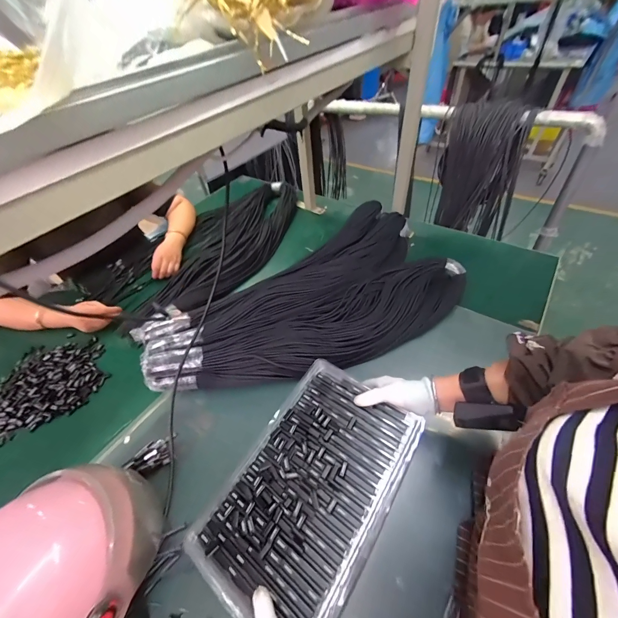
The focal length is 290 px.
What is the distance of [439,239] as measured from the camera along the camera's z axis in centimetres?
87.1

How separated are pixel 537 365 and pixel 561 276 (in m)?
1.925

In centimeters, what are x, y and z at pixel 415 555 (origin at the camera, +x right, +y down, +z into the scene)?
(15.2, 35.4, 41.3)

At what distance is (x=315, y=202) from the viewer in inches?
40.96

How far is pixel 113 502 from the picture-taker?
1.300 feet

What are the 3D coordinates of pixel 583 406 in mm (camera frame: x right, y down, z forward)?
(202, 72, 212)

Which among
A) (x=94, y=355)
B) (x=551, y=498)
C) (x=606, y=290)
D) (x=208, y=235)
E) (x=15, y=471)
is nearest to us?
(x=551, y=498)

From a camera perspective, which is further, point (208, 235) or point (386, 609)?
point (208, 235)

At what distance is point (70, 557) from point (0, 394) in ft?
1.627

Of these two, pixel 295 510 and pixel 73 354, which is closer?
pixel 295 510

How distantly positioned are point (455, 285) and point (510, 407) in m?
0.386

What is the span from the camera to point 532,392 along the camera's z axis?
1.152 ft

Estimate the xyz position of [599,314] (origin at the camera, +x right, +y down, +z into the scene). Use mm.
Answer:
(1729, 32, 1718)

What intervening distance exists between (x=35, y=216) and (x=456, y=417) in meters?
0.514

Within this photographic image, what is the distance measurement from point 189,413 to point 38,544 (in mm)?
272

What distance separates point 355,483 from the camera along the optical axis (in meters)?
0.413

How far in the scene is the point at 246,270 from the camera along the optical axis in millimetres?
838

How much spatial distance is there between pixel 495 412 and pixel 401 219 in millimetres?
568

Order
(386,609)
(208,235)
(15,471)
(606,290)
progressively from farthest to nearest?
(606,290), (208,235), (15,471), (386,609)

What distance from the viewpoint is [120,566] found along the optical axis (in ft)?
1.197

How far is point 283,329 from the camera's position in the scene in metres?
0.630

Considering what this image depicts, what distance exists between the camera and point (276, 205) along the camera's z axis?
105.5cm
